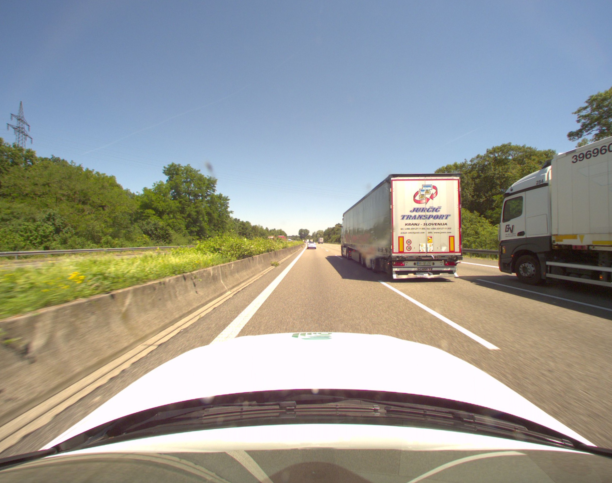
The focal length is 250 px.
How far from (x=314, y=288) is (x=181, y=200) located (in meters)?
55.1

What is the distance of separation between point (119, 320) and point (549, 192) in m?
10.9

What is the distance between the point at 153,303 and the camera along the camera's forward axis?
4408mm

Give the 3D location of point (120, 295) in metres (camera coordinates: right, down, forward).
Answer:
(-2.77, 0.79, 3.72)

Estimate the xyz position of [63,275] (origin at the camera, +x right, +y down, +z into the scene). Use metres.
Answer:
(-3.71, 0.51, 3.82)

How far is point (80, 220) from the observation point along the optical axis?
29143 mm

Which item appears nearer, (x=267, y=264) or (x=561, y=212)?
(x=561, y=212)

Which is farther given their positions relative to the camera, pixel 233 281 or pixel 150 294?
pixel 233 281

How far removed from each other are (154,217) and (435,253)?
55.4 meters

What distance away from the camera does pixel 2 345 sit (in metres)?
2.34

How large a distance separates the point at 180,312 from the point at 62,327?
85.9 inches

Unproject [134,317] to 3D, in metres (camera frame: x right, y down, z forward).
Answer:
(-2.69, 1.18, 3.92)

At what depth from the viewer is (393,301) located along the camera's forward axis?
20.1 ft

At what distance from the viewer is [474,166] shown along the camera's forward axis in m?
7.71

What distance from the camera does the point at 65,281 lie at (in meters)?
3.11

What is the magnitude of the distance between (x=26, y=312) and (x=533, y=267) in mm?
11618

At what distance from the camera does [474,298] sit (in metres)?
6.21

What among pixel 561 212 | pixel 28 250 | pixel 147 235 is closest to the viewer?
pixel 561 212

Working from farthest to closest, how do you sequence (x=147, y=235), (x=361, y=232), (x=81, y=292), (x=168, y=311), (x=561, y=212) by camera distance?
(x=147, y=235)
(x=361, y=232)
(x=561, y=212)
(x=168, y=311)
(x=81, y=292)

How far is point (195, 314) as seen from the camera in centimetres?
536

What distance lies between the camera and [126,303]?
3807 mm

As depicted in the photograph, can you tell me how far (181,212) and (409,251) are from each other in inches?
2313

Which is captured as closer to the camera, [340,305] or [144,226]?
[340,305]
